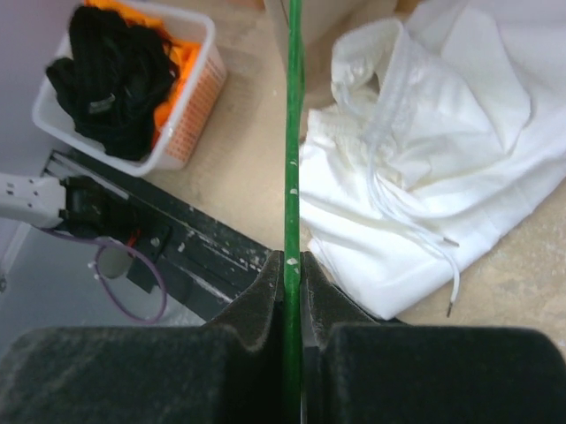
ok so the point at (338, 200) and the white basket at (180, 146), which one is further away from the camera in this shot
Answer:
The white basket at (180, 146).
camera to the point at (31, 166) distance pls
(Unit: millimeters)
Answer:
816mm.
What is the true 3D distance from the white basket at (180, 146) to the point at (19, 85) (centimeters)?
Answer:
38cm.
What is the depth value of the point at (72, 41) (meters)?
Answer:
0.63m.
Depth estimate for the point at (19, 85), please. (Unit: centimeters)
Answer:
74cm.
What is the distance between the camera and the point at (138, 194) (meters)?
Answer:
0.71m.
